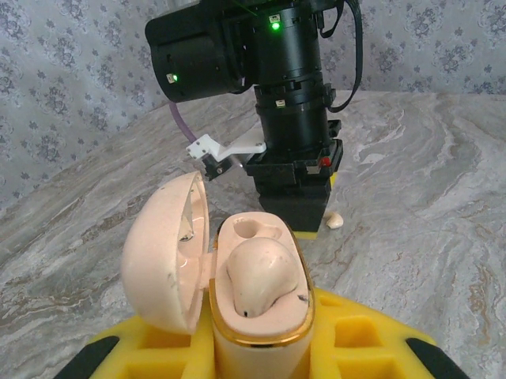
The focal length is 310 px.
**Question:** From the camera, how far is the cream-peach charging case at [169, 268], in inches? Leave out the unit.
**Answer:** 2.3

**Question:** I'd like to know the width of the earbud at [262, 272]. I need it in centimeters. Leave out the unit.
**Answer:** 1.4

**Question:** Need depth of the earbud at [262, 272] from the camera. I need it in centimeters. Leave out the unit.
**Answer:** 6.2

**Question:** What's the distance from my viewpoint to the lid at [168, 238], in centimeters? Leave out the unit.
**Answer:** 6.1

